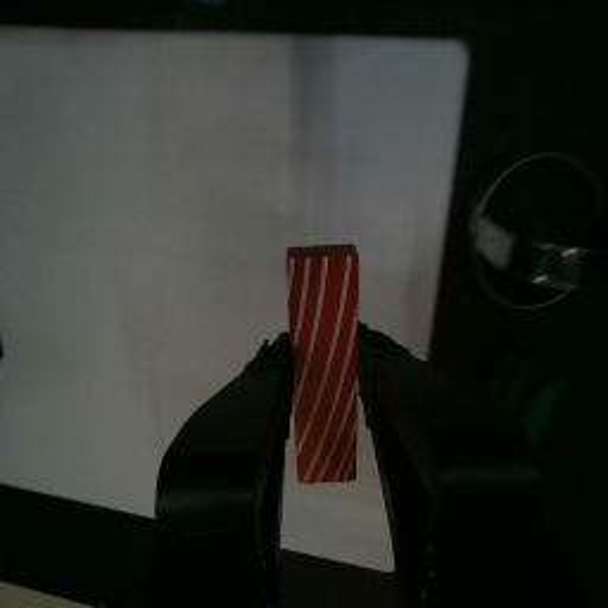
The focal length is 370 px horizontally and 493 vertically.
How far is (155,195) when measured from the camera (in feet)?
0.797

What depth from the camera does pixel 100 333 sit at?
282 millimetres

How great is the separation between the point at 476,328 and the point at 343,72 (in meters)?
0.140

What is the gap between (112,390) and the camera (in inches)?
11.66

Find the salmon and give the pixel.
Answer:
(324, 393)

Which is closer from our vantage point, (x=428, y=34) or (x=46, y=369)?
(x=428, y=34)

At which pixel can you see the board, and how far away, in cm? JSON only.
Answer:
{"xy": [214, 217], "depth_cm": 24.0}

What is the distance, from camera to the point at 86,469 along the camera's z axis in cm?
32.9

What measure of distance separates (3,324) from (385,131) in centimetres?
31.2

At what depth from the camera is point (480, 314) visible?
22.9cm

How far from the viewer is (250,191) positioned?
23.1 centimetres

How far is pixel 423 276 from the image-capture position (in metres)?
0.228

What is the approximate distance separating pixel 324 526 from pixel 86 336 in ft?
0.720

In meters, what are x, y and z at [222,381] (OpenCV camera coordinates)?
(-0.062, 0.044, 0.276)

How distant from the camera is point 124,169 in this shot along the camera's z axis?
0.242 m

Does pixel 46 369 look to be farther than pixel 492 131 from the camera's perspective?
Yes

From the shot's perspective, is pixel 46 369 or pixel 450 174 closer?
pixel 450 174

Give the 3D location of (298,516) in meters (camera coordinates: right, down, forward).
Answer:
(-0.006, 0.132, 0.305)

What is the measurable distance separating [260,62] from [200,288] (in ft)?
0.376
